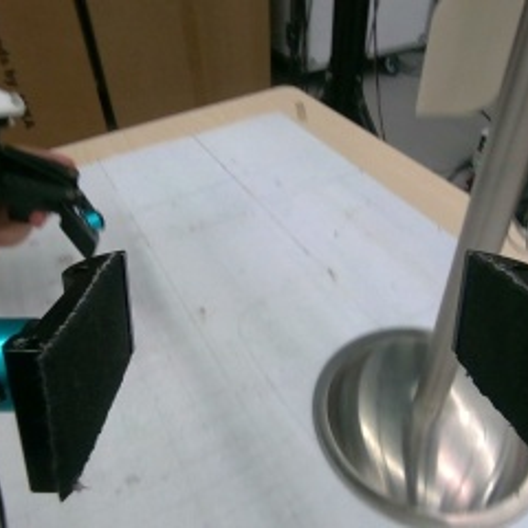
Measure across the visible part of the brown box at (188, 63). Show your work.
Actual size ≈ 74.3 cm
Endpoints: (102, 63), (269, 63)
Size in the image = 269 - 102 = 167 px
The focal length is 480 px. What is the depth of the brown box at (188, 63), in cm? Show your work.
Distance = focal length * actual size / size in the image = 480 * 74.3 / 167 = 213.6 cm
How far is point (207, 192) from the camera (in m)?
0.54
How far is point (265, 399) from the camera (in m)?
0.34
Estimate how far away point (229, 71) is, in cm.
212.7
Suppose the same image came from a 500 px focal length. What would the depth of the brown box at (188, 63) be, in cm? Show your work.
Distance = focal length * actual size / size in the image = 500 * 74.3 / 167 = 222.5 cm
